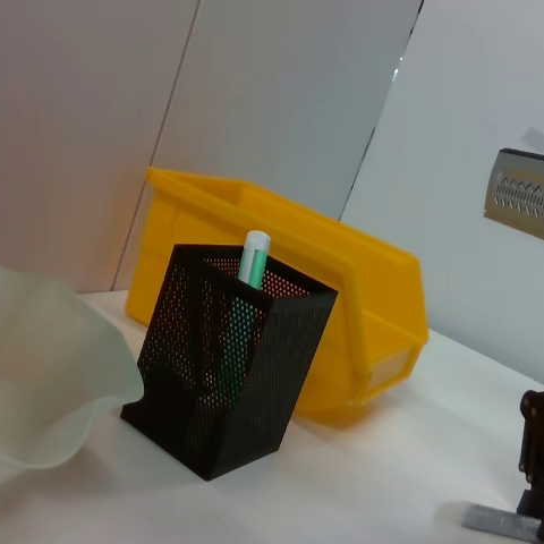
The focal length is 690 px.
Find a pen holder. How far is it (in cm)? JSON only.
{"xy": [229, 348], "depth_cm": 36.3}
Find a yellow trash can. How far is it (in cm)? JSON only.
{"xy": [375, 334], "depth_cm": 57.5}
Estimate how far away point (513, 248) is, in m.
0.86
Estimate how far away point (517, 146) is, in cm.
84.5
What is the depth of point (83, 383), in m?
0.35
